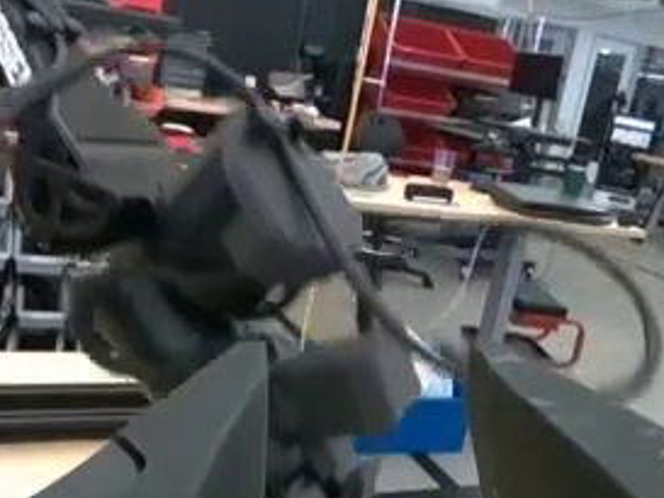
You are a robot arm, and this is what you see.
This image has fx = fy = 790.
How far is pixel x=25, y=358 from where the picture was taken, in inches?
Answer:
31.5
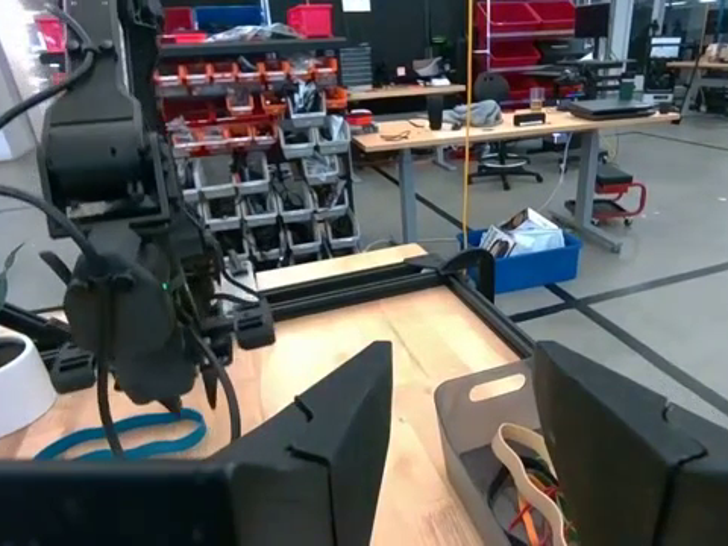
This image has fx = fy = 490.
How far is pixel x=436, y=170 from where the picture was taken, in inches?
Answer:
185.4
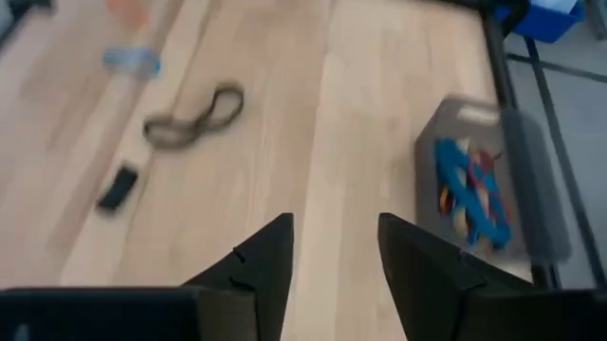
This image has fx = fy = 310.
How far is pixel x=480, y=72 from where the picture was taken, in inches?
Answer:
20.9
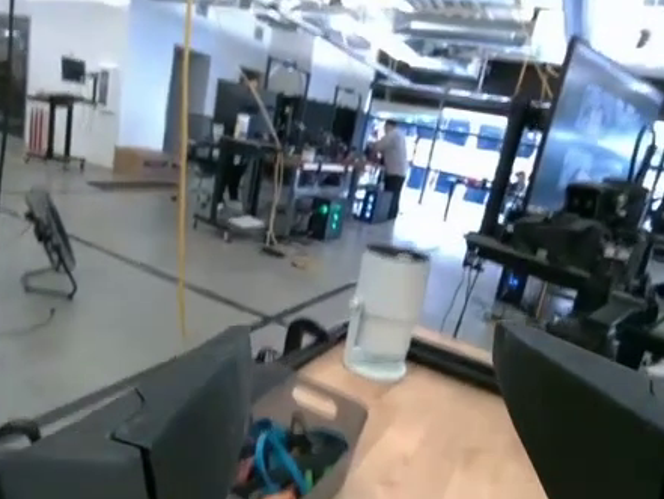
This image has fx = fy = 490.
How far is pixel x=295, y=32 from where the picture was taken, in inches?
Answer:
230.1
